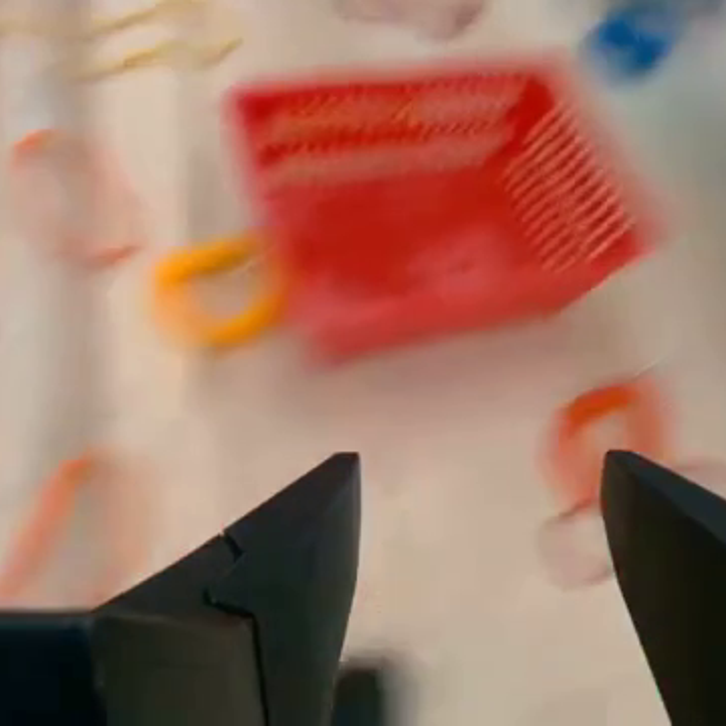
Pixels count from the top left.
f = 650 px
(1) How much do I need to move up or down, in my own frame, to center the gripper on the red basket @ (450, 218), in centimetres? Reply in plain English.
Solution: In the wrist camera image, the vertical offset of the red basket from the gripper's pointing line is 1.0 centimetres up.
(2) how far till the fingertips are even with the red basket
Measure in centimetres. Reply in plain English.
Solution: Moving straight along its axis, the tool tip reaches the level of the red basket after 23.1 centimetres.
